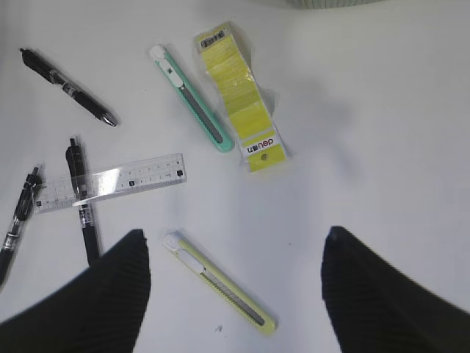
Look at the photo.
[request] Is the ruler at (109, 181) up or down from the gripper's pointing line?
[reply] For pointing at the ruler at (109, 181), the required vertical shift in gripper coordinates is down.
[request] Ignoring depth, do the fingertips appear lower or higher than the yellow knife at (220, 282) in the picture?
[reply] The fingertips are higher in the picture.
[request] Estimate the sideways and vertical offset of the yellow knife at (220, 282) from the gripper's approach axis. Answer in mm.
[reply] In the gripper's frame, pointing the fingers straight at the yellow knife at (220, 282) calls for a shift of 9 millimeters left and 164 millimeters down.
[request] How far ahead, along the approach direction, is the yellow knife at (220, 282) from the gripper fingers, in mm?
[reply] The fingertips would draw level with the yellow knife at (220, 282) after a forward move of 157 millimeters.
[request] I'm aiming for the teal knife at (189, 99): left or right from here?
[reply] Measured against the claw, the teal knife at (189, 99) lies left.
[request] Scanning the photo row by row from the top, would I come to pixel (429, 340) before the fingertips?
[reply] No.
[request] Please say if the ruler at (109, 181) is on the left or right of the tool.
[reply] To center on the ruler at (109, 181), the arm must translate left.
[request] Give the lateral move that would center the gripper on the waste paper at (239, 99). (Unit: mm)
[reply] The side-to-side move that centers the gripper on the waste paper at (239, 99) is 10 millimeters right.
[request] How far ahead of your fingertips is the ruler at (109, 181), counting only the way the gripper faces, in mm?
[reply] Along where the gripper points, the separation between its tips and the ruler at (109, 181) is 231 millimeters.
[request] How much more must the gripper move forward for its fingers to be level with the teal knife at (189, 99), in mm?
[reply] The gripper's remaining advance to be level with the teal knife at (189, 99) is 245 millimeters.
